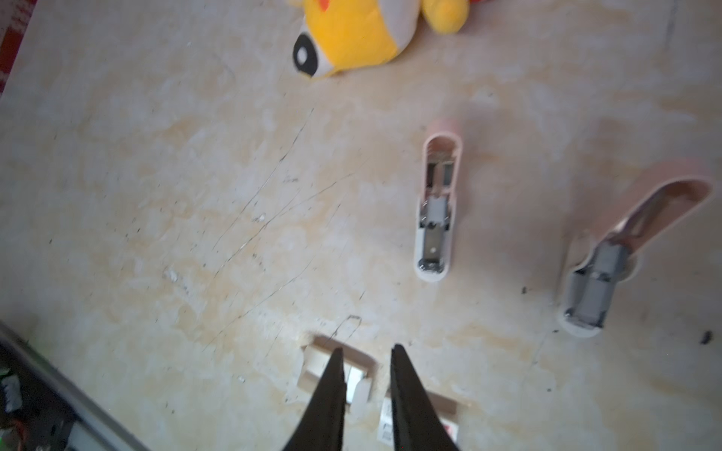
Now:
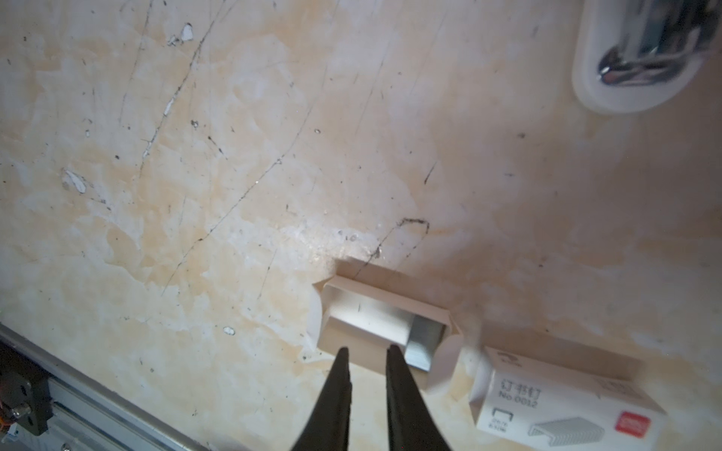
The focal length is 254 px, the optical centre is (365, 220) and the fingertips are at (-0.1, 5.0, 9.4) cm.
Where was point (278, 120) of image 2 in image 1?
[297, 260]
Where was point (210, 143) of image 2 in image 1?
[260, 266]
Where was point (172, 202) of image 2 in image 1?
[228, 293]
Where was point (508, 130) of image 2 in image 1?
[393, 281]
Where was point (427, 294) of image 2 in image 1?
[359, 358]
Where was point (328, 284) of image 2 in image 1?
[308, 347]
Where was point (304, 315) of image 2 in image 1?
[291, 369]
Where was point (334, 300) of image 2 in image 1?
[310, 360]
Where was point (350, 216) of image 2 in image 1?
[324, 311]
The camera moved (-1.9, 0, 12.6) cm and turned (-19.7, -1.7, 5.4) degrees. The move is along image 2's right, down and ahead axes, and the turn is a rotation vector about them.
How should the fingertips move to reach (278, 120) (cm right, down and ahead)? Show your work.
Match in image 1: (297, 260)
Lens distortion: small, but non-square pixels can throw off triangulation
Estimated depth ~ 11.0 cm
Right of the camera ~ -3.8 cm
Down from the camera ~ -4.1 cm
Offset = (right, down, depth) - fingertips = (-3.8, -4.1, 11.0) - (-0.1, 5.0, 9.4) = (-3.7, -9.1, 1.6) cm
Between the fingers? no
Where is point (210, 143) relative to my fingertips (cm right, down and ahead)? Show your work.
Match in image 1: (260, 266)
Lens distortion: small
Without the rotation = (260, 266) rotated by (19.7, 1.7, -5.4) degrees = (270, 187)
Parallax in x = 270 - 210 = 60 px
Pixels from centre = 270 - 365 = -95 px
Depth = (focal length * move right - pixels from centre * move ahead) / parallax = (254 * (-1.9) - (-95) * 12.6) / 60 = (-482.6 - (-1197)) / 60 = 714.4 / 60 = 11.9 cm
Right of the camera ~ -7.4 cm
Down from the camera ~ -3.4 cm
Offset = (right, down, depth) - fingertips = (-7.4, -3.4, 11.9) - (-0.1, 5.0, 9.4) = (-7.3, -8.4, 2.5) cm
Between the fingers? no
